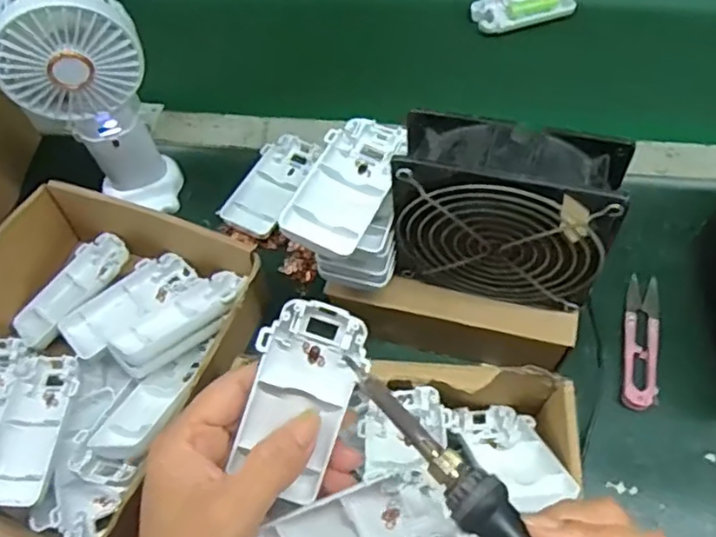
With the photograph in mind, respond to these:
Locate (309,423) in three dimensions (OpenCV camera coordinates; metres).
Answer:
(-0.023, 0.072, 0.297)

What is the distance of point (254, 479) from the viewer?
272 millimetres

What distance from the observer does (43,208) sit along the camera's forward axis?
45.6cm

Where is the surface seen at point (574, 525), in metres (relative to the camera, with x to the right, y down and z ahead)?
(0.076, 0.090, 0.222)

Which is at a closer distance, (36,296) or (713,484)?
(713,484)

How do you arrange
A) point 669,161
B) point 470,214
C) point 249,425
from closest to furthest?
point 249,425
point 470,214
point 669,161

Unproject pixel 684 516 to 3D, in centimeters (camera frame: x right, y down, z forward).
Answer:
(19.9, 15.2, 38.9)

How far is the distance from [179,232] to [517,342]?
0.858 ft

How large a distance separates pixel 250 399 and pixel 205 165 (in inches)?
11.62

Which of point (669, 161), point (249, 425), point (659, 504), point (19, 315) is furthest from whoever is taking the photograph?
point (669, 161)

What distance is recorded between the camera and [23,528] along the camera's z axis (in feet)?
1.248

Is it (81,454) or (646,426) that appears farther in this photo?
(646,426)

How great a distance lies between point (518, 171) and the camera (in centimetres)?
31.4

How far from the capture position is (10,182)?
0.548 meters

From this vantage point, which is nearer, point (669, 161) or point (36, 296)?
point (36, 296)

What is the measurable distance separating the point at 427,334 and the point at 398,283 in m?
0.055

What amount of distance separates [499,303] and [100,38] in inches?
11.83

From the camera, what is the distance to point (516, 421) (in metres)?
0.398

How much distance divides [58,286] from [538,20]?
489 millimetres

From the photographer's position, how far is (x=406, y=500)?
0.310 meters

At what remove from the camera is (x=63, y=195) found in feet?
1.536

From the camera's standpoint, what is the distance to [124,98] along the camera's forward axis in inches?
16.97

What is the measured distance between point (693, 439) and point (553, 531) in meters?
0.248
